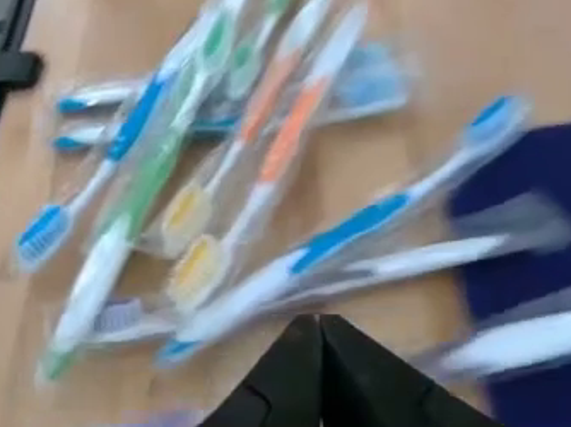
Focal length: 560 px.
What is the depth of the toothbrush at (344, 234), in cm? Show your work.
Actual span ≈ 18.6 cm
Endpoints: (159, 365), (527, 106)
Span in the image = sqrt((527 - 159)^2 + (365 - 106)^2) = 450 px
Depth = focal length * actual span / span in the image = 560 * 18.6 / 450 = 23.1 cm
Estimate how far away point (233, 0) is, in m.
0.283
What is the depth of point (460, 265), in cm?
21.5
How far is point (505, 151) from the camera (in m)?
0.236
